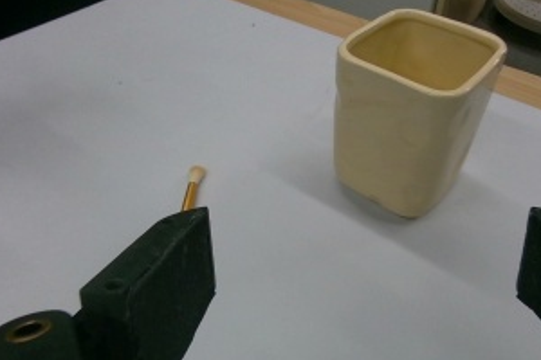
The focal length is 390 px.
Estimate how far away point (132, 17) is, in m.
0.480
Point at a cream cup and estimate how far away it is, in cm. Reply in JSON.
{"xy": [413, 114], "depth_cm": 20.8}
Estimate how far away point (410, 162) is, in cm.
23.1
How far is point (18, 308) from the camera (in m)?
0.231
